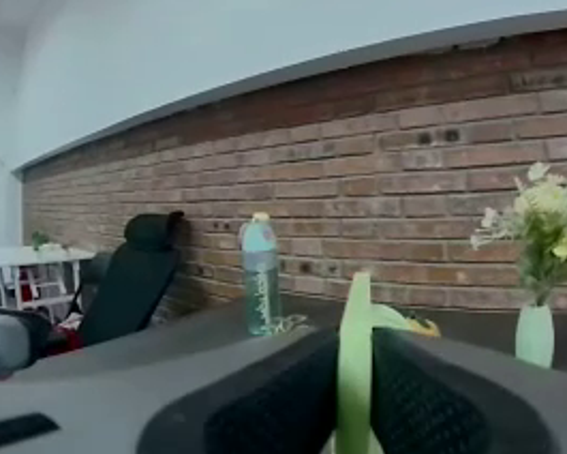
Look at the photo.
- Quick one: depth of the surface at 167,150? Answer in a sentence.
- The surface at 167,150 appears at a camera distance of 142.8 centimetres.
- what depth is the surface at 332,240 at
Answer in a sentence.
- Along the camera's viewing axis, the surface at 332,240 is 94.4 centimetres out.
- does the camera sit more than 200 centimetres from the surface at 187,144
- no
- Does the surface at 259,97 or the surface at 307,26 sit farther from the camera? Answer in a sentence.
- Of the surface at 259,97 and the surface at 307,26, the camera is farther from the surface at 259,97.
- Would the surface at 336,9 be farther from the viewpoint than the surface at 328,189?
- no
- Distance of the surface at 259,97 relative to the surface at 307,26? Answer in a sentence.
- The surface at 259,97 lies at a distance from the surface at 307,26 of about 34.0 centimetres.
